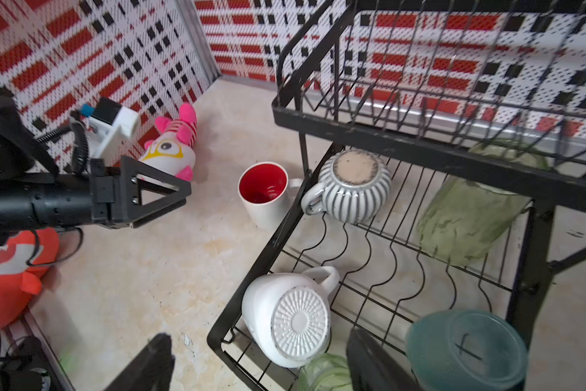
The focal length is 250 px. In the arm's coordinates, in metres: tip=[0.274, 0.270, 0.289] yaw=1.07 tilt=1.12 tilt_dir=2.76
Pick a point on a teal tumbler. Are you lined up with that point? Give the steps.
Teal tumbler: at (446, 341)
Spot straight below the gripper: (302, 387)
Error right in the image ≈ 0.132 m
Error up in the image ≈ 0.032 m
Image right, in the arm's axes = (cos(yaw), sin(yaw)) = (cos(1.07), sin(1.07)) = (0.480, 0.877)
Image up, in the arm's axes = (-sin(yaw), cos(yaw)) = (-0.877, 0.480)
Move = error right × image right + error up × image up = 0.132 × (0.480, 0.877) + 0.032 × (-0.877, 0.480) = (0.035, 0.131) m
Target = tip + move = (0.274, 0.270) + (0.035, 0.131) = (0.309, 0.401) m
Distance to move = √(0.035² + 0.131²) = 0.136 m
Lined up (within 0.02 m)? 0.136 ≥ 0.02, so no
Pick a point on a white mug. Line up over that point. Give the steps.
White mug: at (285, 310)
Spot straight below the gripper: (302, 387)
Error right in the image ≈ -0.011 m
Error up in the image ≈ 0.064 m
Image right, in the arm's axes = (cos(yaw), sin(yaw)) = (cos(1.07), sin(1.07)) = (0.480, 0.877)
Image up, in the arm's axes = (-sin(yaw), cos(yaw)) = (-0.877, 0.480)
Move = error right × image right + error up × image up = -0.011 × (0.480, 0.877) + 0.064 × (-0.877, 0.480) = (-0.061, 0.021) m
Target = tip + move = (0.274, 0.270) + (-0.061, 0.021) = (0.213, 0.291) m
Distance to move = √((-0.061)² + 0.021²) = 0.065 m
Lined up before the move (within 0.02 m)? 0.065 ≥ 0.02, so no
